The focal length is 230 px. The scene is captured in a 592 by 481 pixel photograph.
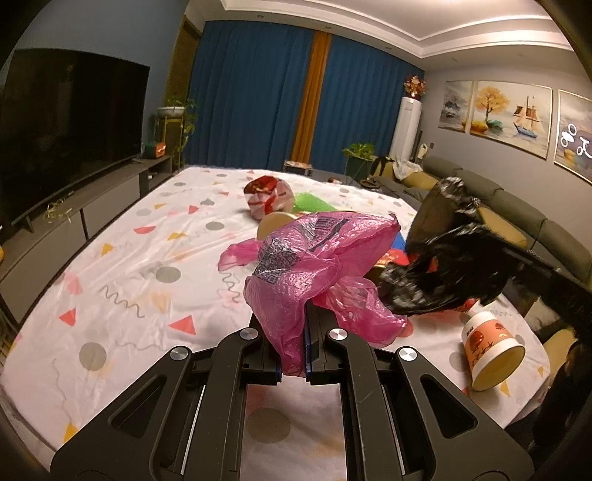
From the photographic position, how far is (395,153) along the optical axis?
313.6cm

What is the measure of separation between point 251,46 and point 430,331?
3683mm

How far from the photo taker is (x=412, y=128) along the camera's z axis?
285.5cm

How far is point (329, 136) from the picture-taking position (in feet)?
10.357

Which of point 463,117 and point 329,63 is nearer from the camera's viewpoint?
point 463,117

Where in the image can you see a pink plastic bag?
[314, 255]

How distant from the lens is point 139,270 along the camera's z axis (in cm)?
22.9

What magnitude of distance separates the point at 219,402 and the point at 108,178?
1.742 m

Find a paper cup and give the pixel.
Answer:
(488, 351)

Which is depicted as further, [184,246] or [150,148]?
[150,148]

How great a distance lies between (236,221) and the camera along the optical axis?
392mm

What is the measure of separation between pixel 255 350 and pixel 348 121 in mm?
3578

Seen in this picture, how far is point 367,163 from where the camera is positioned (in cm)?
143.8

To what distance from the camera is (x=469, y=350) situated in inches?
6.93

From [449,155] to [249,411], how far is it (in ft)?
11.035

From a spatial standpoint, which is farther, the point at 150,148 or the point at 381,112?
the point at 381,112

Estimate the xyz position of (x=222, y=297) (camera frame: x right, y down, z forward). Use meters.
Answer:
(-0.078, 0.067, 0.230)

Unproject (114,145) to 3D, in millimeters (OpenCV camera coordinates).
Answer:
(-1351, -669, 1186)

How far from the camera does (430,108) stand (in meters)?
2.685
